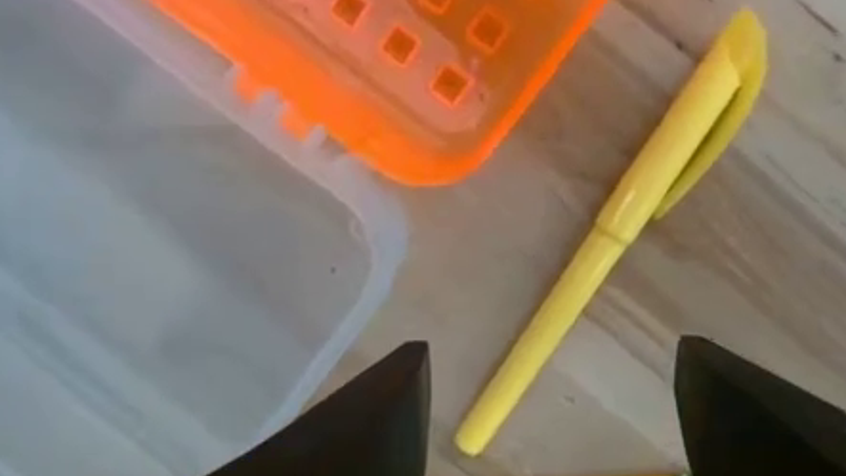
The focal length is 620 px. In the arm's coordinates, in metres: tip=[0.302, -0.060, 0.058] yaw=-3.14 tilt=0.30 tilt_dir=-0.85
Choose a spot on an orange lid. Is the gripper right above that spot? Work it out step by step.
Orange lid: pixel (401, 18)
Spot straight below the gripper: (578, 295)
Error right in the image ≈ -0.048 m
Error up in the image ≈ 0.073 m
Image right, in the arm's axes = (cos(yaw), sin(yaw)) = (cos(-3.14), sin(-3.14)) = (-1.000, -0.002)
Image up, in the arm's axes = (-sin(yaw), cos(yaw)) = (0.002, -1.000)
Move = error right × image right + error up × image up = -0.048 × (-1.000, -0.002) + 0.073 × (0.002, -1.000) = (0.048, -0.073) m
Target = tip + move = (0.302, -0.060) + (0.048, -0.073) = (0.350, -0.133) m
Distance to move = √(0.048² + (-0.073)²) = 0.087 m
Lined up (within 0.02 m)? 0.087 ≥ 0.02, so no
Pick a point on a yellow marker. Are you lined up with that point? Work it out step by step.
Yellow marker: pixel (713, 106)
Spot straight below the gripper: (578, 295)
Error right in the image ≈ 0.032 m
Error up in the image ≈ 0.050 m
Image right, in the arm's axes = (cos(yaw), sin(yaw)) = (cos(-3.14), sin(-3.14)) = (-1.000, -0.002)
Image up, in the arm's axes = (-sin(yaw), cos(yaw)) = (0.002, -1.000)
Move = error right × image right + error up × image up = 0.032 × (-1.000, -0.002) + 0.050 × (0.002, -1.000) = (-0.032, -0.050) m
Target = tip + move = (0.302, -0.060) + (-0.032, -0.050) = (0.270, -0.110) m
Distance to move = √((-0.032)² + (-0.050)²) = 0.059 m
Lined up (within 0.02 m)? 0.059 ≥ 0.02, so no
